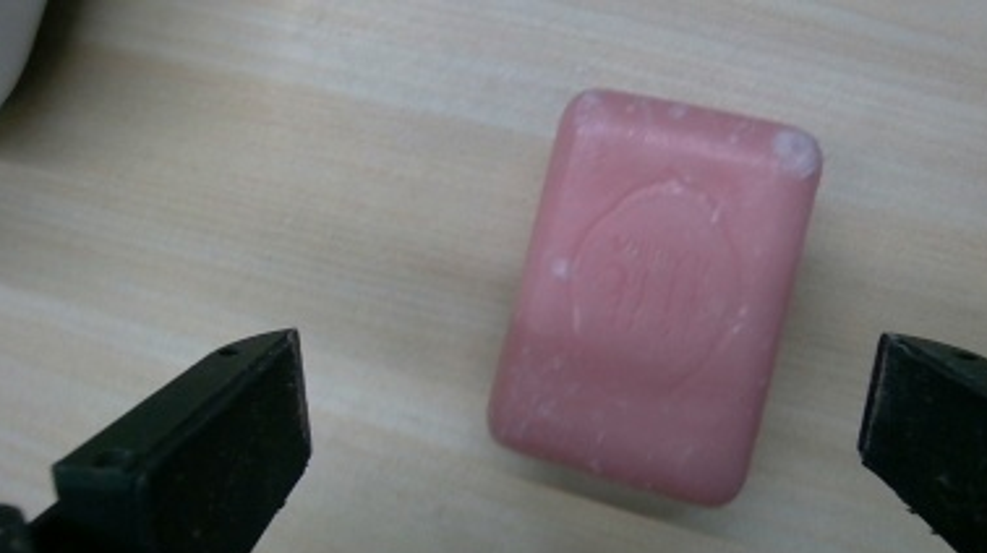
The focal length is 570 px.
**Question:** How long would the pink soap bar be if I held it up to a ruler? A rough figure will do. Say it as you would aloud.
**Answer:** seven centimetres

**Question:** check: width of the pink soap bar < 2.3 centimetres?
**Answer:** no

